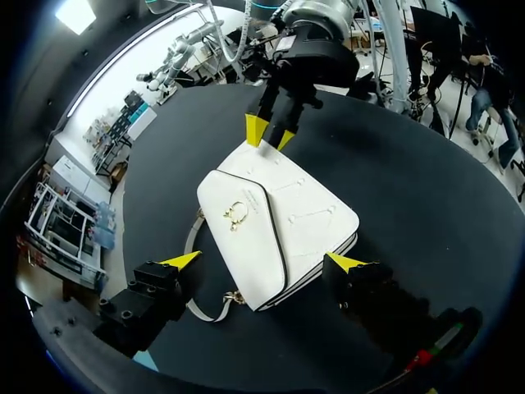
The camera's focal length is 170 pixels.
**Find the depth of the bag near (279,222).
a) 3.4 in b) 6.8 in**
b) 6.8 in

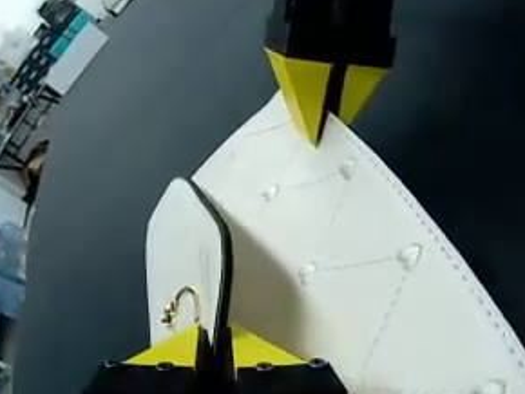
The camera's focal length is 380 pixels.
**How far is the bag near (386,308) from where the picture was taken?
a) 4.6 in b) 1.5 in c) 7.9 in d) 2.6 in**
a) 4.6 in

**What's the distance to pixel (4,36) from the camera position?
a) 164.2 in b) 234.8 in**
a) 164.2 in

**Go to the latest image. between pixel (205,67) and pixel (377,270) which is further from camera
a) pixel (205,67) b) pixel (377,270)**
a) pixel (205,67)

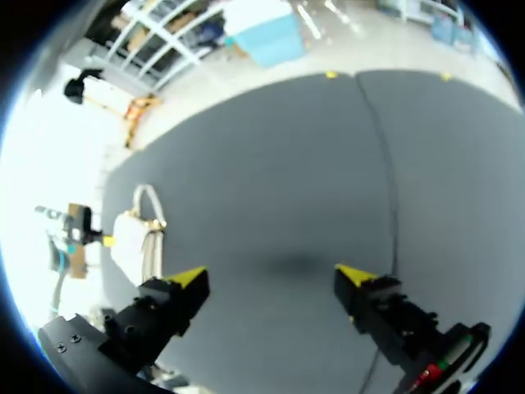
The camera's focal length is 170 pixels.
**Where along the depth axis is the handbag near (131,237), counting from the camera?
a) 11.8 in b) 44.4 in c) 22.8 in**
a) 11.8 in

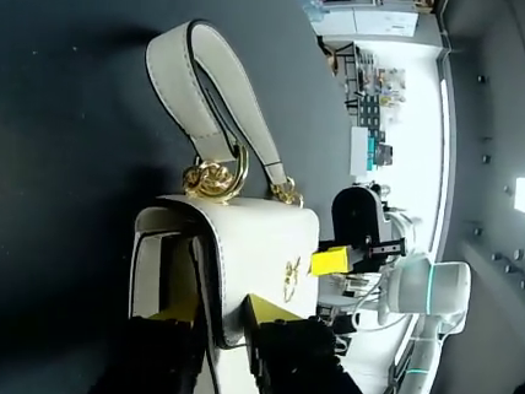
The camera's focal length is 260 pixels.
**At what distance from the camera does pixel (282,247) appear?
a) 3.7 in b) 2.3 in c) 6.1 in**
c) 6.1 in

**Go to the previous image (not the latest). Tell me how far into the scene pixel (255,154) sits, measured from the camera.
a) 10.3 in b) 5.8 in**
a) 10.3 in

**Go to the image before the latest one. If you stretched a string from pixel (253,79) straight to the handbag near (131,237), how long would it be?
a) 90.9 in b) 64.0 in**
b) 64.0 in

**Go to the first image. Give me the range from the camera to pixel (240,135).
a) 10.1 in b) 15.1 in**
b) 15.1 in

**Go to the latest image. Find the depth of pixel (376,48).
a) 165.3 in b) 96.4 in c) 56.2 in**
a) 165.3 in

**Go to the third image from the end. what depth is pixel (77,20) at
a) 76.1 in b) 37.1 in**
a) 76.1 in

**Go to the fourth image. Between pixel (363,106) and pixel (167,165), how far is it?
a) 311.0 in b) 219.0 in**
b) 219.0 in

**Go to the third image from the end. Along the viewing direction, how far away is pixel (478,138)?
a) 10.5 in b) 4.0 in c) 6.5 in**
c) 6.5 in

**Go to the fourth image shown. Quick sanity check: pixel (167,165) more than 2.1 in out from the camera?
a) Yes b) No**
a) Yes

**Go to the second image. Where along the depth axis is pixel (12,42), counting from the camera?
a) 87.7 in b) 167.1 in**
b) 167.1 in

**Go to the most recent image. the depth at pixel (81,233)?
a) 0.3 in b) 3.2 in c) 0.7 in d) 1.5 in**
b) 3.2 in

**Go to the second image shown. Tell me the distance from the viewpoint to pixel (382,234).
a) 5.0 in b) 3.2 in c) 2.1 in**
a) 5.0 in

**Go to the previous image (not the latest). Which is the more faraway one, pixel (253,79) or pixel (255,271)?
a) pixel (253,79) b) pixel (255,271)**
a) pixel (253,79)

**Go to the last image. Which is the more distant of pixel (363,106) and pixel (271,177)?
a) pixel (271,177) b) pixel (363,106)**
b) pixel (363,106)

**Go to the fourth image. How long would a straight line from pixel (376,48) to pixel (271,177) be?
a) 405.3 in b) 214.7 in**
b) 214.7 in

